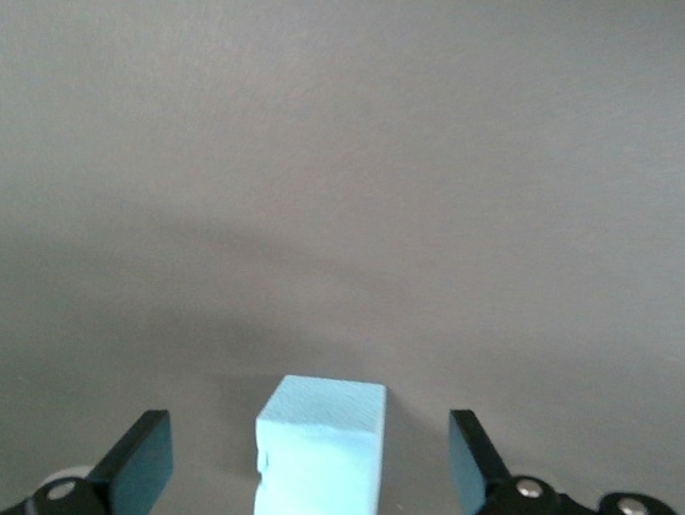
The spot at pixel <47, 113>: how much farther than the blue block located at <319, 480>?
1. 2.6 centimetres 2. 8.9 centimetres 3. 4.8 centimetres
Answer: 3
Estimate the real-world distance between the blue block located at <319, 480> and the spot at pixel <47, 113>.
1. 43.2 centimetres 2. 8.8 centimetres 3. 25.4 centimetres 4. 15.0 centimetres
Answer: 3
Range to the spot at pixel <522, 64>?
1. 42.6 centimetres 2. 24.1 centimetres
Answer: 2
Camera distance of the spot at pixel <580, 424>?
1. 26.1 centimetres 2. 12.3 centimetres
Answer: 1
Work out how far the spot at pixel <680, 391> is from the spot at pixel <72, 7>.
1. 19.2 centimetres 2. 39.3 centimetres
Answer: 2
